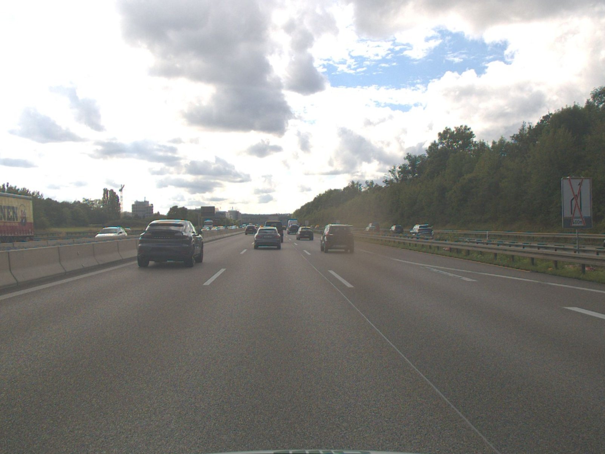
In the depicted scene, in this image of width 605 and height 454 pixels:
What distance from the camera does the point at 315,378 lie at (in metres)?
6.15

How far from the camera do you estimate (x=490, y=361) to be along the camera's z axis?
7.06 metres

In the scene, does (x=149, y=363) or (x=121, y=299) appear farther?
(x=121, y=299)

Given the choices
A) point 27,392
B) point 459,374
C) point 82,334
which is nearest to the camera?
point 27,392

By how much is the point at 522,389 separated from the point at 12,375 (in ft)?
16.2

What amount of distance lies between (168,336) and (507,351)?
14.5ft

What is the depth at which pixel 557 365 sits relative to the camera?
6.91 metres

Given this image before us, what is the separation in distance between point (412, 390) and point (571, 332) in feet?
14.6

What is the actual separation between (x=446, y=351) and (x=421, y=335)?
1243 millimetres

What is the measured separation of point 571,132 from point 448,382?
61387 millimetres

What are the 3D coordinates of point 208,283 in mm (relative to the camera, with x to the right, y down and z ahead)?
(-2449, 1402, 15855)

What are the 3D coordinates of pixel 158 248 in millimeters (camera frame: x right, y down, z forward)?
(-4664, 654, 19626)

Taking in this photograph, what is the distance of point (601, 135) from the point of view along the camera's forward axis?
55214 mm

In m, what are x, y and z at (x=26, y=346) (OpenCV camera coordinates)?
(-3.41, 1.41, 7.49)

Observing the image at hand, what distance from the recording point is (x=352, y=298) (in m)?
12.8

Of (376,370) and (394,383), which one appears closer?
(394,383)

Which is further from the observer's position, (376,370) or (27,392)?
(376,370)

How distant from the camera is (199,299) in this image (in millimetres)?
12331

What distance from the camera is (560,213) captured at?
25635 millimetres

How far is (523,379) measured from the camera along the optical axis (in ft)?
20.6

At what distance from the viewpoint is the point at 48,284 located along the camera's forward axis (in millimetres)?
15163

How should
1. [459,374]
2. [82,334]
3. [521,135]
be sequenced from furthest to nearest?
[521,135] > [82,334] > [459,374]

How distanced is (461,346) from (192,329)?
3769 mm
